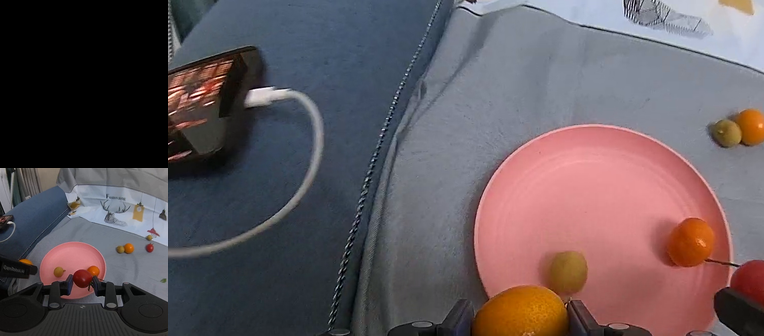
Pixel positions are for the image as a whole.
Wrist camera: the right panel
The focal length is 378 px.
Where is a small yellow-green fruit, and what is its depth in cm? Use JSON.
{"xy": [569, 272], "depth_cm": 25.7}
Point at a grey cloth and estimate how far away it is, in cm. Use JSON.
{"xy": [558, 81], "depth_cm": 36.3}
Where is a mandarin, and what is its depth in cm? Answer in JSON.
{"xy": [691, 242], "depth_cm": 26.0}
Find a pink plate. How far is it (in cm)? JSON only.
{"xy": [583, 183], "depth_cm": 30.7}
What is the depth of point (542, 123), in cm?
33.9
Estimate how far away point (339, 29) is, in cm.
22.2
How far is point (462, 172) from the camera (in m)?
0.302
